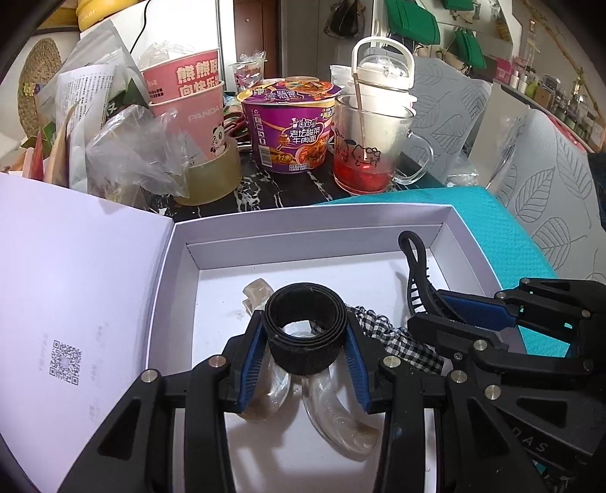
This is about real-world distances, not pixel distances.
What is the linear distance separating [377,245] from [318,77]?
2.855 m

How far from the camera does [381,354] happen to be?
82mm

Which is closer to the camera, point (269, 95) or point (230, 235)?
point (230, 235)

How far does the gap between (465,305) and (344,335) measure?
7.5cm

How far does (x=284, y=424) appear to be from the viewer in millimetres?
116

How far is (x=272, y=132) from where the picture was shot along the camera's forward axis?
0.788 ft

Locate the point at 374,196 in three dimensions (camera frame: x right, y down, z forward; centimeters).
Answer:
(8.0, -6.6, 24.2)

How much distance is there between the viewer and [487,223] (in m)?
0.222

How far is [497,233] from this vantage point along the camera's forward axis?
8.40 inches

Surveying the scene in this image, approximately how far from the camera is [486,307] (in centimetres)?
9.7

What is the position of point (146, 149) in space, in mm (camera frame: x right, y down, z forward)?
(-122, -84, 139)

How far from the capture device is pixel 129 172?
0.135 meters

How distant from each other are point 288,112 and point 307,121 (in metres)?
0.026

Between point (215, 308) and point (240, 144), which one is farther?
point (240, 144)

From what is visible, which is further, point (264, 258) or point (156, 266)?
point (264, 258)

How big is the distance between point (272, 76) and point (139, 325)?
3798 mm

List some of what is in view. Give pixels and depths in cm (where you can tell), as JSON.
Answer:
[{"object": "clear curved hair clip", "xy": [330, 409]}, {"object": "purple noodle bowl", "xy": [292, 125], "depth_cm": 23.1}, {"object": "rolled black strap", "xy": [305, 331], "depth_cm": 13.2}, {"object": "open white box", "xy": [303, 217], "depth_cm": 15.6}, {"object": "box lid", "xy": [76, 284]}, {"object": "black-and-white checked scrunchie", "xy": [394, 341], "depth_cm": 13.0}]

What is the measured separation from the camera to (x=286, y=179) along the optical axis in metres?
0.284
